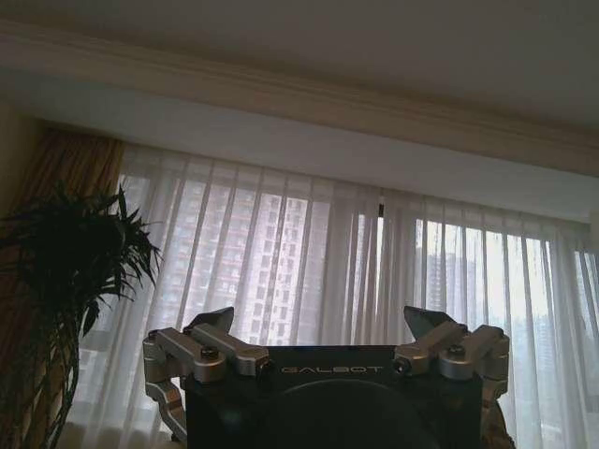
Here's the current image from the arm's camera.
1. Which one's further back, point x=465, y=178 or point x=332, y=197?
Point x=332, y=197
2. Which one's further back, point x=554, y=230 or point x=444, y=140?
Point x=554, y=230
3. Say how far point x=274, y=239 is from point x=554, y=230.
About 2.38 m
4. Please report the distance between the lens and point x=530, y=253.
About 3.02 m
